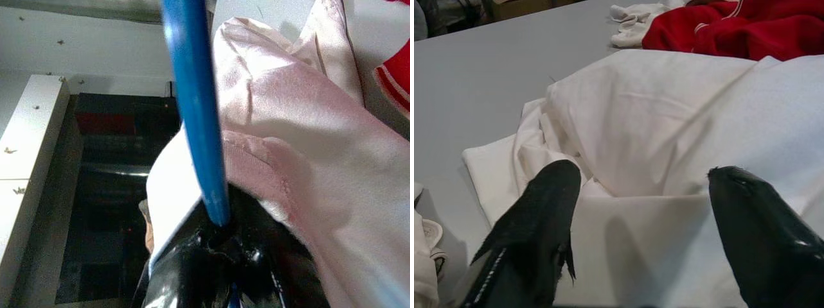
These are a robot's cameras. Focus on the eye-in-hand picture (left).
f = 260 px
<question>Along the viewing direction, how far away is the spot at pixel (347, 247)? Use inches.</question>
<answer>3.9 in</answer>
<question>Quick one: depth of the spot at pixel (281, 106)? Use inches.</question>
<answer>5.1 in</answer>
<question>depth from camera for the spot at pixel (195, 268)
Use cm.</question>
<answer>5.8 cm</answer>
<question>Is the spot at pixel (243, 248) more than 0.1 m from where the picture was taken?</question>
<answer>No</answer>
